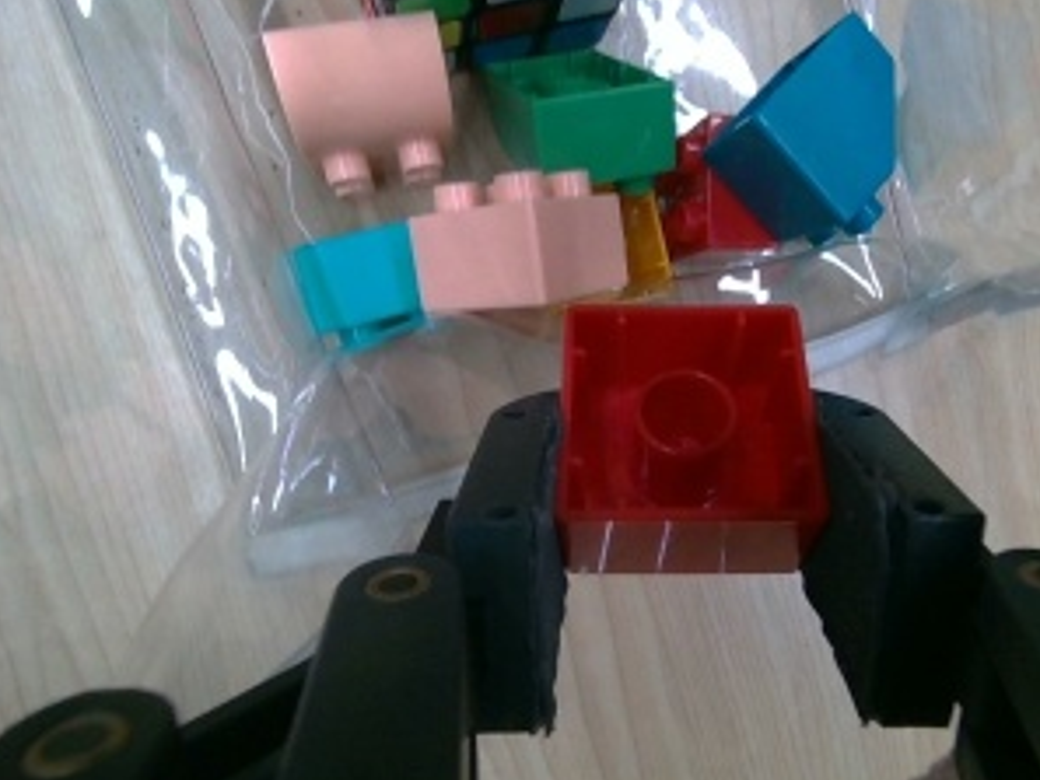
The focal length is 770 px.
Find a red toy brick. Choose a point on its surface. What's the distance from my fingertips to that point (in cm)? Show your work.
Where the fingertips would meet: at (679, 443), depth ~ 11.2 cm
Red toy brick: at (660, 526), depth ~ 8.5 cm
Forward = object depth - fingertip depth = 8.5 - 11.2 = -2.7 cm
Right of the fingertips ~ -0.4 cm
Down from the fingertips ~ 0.8 cm
Total distance = sqrt(forward**2 + right**2 + down**2) = sqrt((-2.7)**2 + (-0.4)**2 + 0.8**2) = 2.8 cm
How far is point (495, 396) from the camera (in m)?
0.201
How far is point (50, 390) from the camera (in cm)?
17.6
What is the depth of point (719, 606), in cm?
22.4
